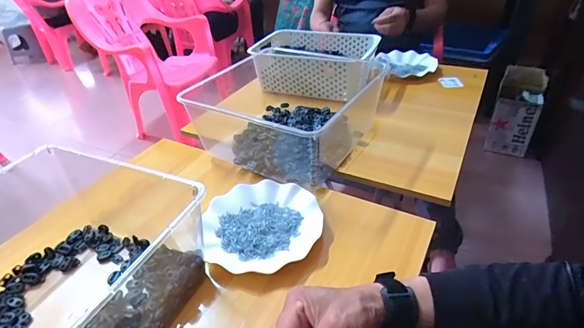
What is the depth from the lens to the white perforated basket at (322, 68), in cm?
94.0
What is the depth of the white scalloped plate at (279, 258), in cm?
54.2
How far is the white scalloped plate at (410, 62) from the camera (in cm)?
103.8
